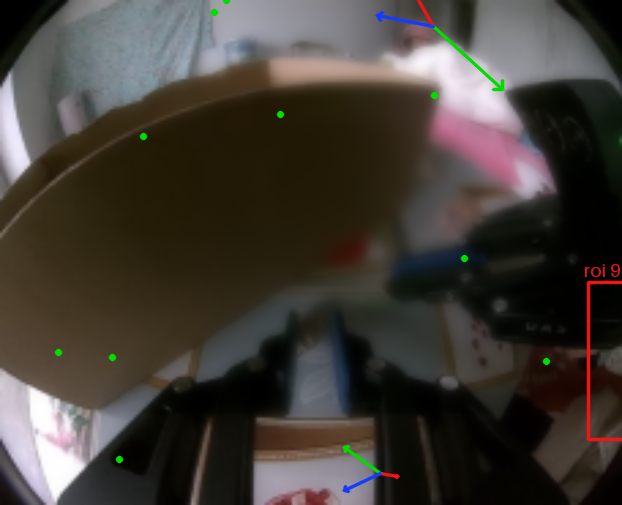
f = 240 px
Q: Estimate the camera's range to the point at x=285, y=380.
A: about 7.2 cm
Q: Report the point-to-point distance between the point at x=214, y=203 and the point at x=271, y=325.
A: about 8.2 cm
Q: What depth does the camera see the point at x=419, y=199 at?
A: about 21.1 cm
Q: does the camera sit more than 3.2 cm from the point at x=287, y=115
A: yes
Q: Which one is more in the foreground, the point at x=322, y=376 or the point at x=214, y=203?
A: the point at x=214, y=203
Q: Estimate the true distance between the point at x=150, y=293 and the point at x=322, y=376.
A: about 8.9 cm
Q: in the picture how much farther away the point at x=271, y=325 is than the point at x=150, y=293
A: about 5.6 cm
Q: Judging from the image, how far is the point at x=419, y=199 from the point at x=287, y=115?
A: about 18.5 cm
